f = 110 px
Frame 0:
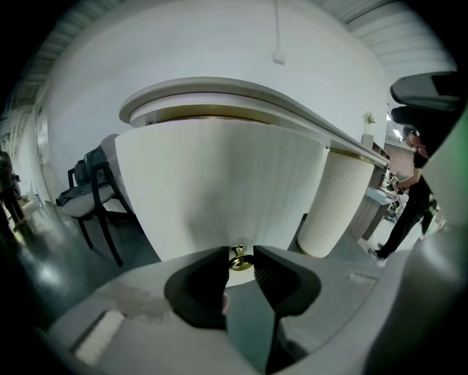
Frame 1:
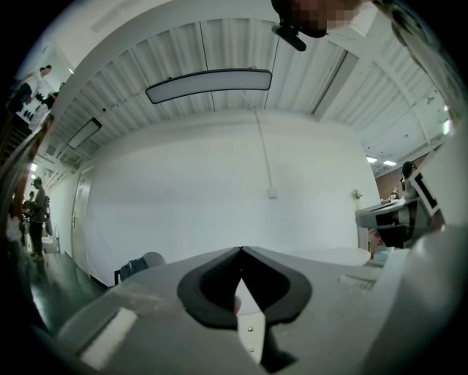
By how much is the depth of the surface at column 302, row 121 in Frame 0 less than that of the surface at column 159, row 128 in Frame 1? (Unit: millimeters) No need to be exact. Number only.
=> 1129
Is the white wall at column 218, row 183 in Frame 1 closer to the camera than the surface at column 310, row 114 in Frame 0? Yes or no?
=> No.
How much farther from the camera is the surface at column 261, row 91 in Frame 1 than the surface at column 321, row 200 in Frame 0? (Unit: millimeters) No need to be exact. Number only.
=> 535
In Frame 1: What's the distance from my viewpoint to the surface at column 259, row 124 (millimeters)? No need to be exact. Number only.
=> 1249
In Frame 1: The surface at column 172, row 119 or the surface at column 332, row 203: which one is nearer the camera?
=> surface at column 332, row 203
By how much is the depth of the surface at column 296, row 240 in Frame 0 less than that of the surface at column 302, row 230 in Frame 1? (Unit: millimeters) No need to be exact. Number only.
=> 170
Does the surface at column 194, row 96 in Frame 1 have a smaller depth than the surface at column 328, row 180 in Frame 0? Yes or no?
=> No.
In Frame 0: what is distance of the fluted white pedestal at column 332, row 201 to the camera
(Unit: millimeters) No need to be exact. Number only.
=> 480
